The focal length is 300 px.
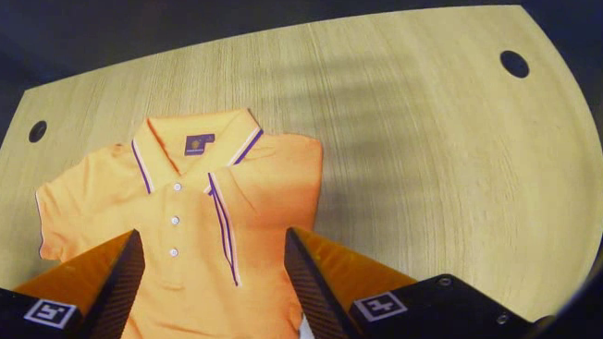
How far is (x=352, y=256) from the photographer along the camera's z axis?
13.2 cm

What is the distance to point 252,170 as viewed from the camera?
0.331 metres

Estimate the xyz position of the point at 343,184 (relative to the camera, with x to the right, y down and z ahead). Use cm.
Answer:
(4.6, 1.9, 32.0)

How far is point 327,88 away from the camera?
36.9cm

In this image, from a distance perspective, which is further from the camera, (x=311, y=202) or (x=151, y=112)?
(x=151, y=112)

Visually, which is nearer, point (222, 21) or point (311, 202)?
point (311, 202)

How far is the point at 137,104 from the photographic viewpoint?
391 mm

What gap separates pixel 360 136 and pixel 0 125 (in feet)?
2.495

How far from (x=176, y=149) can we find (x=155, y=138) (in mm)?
34

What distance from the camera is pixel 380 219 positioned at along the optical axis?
0.301 metres

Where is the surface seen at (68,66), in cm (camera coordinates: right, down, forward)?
(-43.6, -21.3, 40.5)

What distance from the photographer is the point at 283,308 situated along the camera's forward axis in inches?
10.51

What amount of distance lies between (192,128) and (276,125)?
11.0 cm

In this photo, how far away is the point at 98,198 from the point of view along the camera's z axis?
32.9cm

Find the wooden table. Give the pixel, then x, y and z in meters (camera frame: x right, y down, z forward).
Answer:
(424, 161), at (0.140, -0.004, 0.319)

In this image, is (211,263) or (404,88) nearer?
(211,263)

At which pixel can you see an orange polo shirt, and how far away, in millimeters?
(202, 318), 263 millimeters

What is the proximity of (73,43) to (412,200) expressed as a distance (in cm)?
56.4

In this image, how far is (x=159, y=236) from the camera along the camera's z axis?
30.3cm
